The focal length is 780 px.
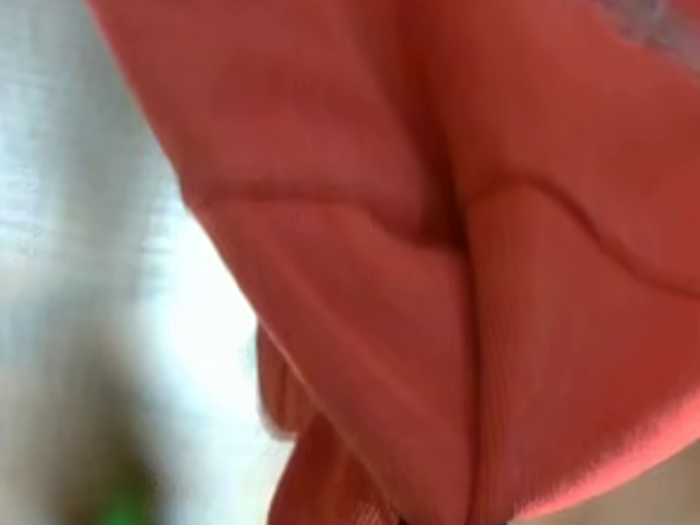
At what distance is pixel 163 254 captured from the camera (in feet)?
0.928

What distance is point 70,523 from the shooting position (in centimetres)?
35.0

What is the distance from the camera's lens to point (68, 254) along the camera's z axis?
0.904 feet

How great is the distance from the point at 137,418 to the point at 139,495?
1.83 inches

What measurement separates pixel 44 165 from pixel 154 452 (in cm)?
13.7

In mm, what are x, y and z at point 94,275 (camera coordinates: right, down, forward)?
(-87, 5, 282)

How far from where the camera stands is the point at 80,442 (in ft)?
1.064

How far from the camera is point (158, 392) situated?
0.318 meters

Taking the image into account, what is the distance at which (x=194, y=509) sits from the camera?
0.361 m

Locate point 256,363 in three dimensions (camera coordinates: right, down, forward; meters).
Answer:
(-0.036, 0.041, 0.321)

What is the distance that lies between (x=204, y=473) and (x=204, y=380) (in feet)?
0.178

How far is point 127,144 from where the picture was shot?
0.257m

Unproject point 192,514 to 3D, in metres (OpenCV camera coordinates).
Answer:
(-0.071, 0.115, 0.363)

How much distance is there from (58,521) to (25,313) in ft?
0.370

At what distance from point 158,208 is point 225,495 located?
0.501ft

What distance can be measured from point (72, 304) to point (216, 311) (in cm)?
4.9

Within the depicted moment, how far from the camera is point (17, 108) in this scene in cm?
24.4

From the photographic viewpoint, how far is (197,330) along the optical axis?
0.304 m
